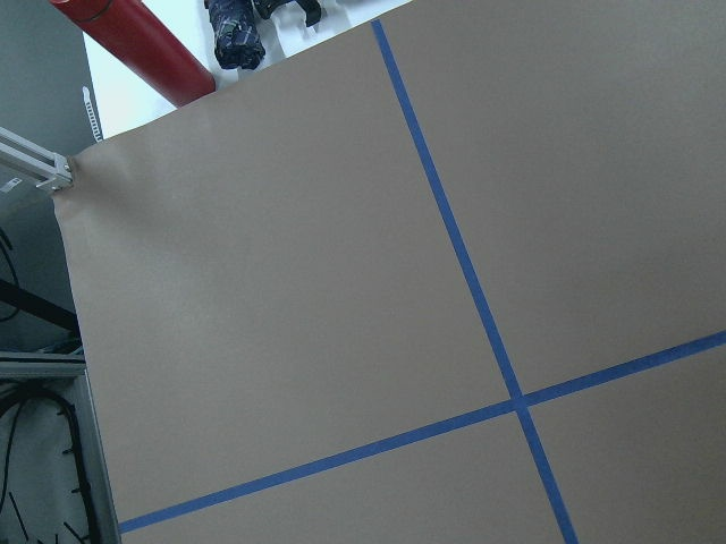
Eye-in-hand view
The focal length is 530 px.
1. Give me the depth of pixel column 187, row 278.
53.9 cm
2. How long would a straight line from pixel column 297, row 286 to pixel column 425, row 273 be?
12.4 cm
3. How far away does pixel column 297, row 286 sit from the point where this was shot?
50.9 cm
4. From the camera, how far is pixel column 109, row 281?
55.9 cm
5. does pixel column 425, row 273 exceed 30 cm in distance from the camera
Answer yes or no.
yes
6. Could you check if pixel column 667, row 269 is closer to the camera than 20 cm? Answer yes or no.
no
